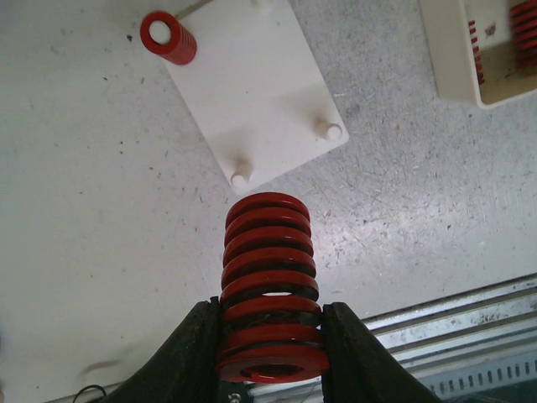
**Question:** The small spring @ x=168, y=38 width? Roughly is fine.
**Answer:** 3cm wide.

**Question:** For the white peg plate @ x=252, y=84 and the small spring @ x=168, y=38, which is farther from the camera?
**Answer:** My answer is the white peg plate.

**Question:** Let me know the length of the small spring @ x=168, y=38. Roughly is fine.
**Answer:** Probably 5cm.

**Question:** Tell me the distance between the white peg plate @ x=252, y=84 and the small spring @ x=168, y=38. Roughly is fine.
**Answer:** Straight line: 8cm.

